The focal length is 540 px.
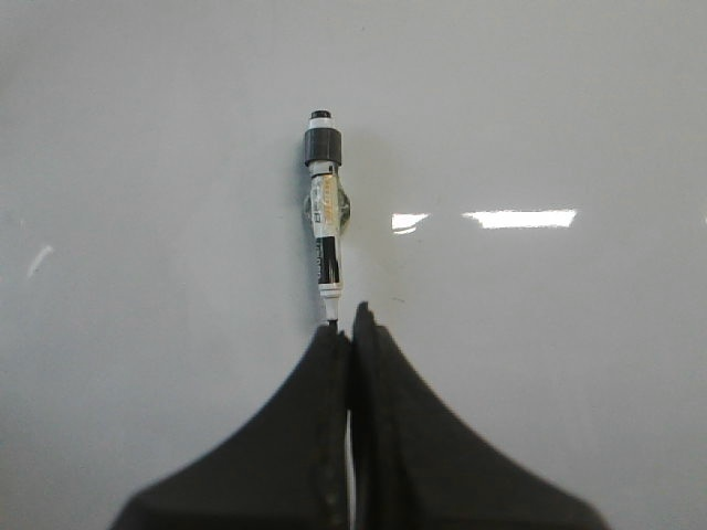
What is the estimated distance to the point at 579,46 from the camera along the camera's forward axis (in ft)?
1.210

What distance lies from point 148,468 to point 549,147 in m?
0.340

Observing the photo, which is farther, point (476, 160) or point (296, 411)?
point (476, 160)

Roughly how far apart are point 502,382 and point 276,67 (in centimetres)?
25.9

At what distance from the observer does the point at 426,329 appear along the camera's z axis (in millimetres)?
360

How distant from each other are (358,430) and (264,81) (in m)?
0.305

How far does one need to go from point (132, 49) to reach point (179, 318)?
0.186 metres

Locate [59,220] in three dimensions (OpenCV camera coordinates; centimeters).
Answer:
(-19.9, -1.4, 36.8)

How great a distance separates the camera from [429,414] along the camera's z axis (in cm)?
8.3

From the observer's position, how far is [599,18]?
0.370 meters

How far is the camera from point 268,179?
36.5cm

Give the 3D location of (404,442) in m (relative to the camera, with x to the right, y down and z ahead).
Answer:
(0.007, 0.027, 0.073)

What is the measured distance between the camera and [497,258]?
362 millimetres

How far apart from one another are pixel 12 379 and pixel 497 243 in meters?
0.336

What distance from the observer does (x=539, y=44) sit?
0.369 metres

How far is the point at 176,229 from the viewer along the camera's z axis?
1.200ft

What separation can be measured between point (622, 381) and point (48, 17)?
18.00 inches

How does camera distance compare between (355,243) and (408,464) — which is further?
(355,243)

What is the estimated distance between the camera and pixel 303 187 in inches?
14.33

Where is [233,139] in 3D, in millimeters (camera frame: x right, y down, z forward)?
(-82, -68, 368)
